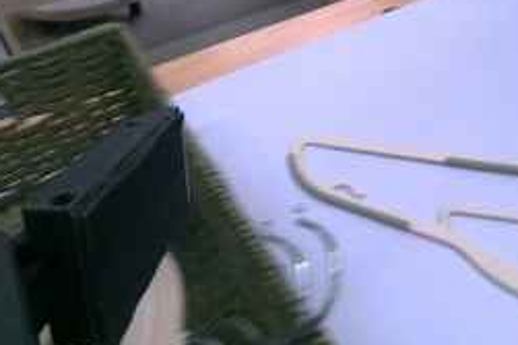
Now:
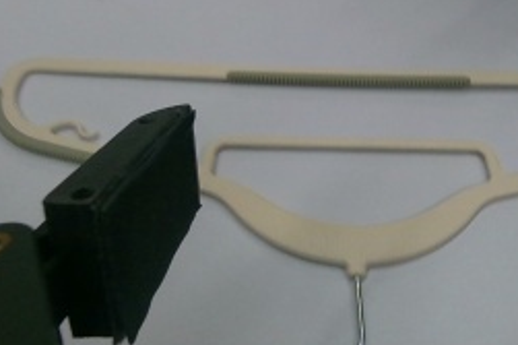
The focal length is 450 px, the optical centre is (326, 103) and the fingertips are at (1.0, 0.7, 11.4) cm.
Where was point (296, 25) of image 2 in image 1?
[487, 123]
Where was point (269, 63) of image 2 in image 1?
[473, 152]
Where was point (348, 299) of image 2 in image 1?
out of view
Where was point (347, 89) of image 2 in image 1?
out of view
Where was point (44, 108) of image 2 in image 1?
[322, 171]
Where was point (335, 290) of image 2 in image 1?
out of view
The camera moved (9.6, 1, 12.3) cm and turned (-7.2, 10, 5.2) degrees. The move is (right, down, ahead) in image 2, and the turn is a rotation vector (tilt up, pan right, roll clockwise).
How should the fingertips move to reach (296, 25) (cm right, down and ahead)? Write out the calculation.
In image 1: (487, 123)
Lens distortion: small
With the camera's turn undone = (487, 123) rotated by (7.2, -10, -5.2) degrees = (402, 56)
Parallax in x = 402 - 296 = 106 px
Pixels from centre = 402 - 326 = 76 px
Depth = (focal length * move right - pixels from centre * move ahead) / parallax = (450 * 9.6 - 76 * 12.3) / 106 = (4320 - 934.8) / 106 = 3385.2 / 106 = 31.9 cm
Right of the camera = (x - centre x) * depth / focal length = (296 - 326) * 31.9 / 450 = -2.1 cm
Down from the camera = (y - centre y) * depth / focal length = (25 - 103) * 31.9 / 450 = -5.5 cm
Offset = (right, down, depth) - fingertips = (-2.1, -5.5, 31.9) - (1.0, 0.7, 11.4) = (-3.1, -6.2, 20.5) cm
Would closing now pinch that exact spot? no
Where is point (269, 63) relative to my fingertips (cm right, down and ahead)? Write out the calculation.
In image 1: (473, 152)
Lens distortion: small
With the camera's turn undone = (473, 152) rotated by (7.2, -10, -5.2) degrees = (391, 85)
Parallax in x = 391 - 269 = 122 px
Pixels from centre = 391 - 326 = 65 px
Depth = (focal length * move right - pixels from centre * move ahead) / parallax = (450 * 9.6 - 65 * 12.3) / 122 = (4320 - 799.5) / 122 = 3520.5 / 122 = 28.9 cm
Right of the camera = (x - centre x) * depth / focal length = (269 - 326) * 28.9 / 450 = -3.7 cm
Down from the camera = (y - centre y) * depth / focal length = (63 - 103) * 28.9 / 450 = -2.6 cm
Offset = (right, down, depth) - fingertips = (-3.7, -2.6, 28.9) - (1.0, 0.7, 11.4) = (-4.7, -3.3, 17.5) cm
Would closing now pinch that exact spot? no
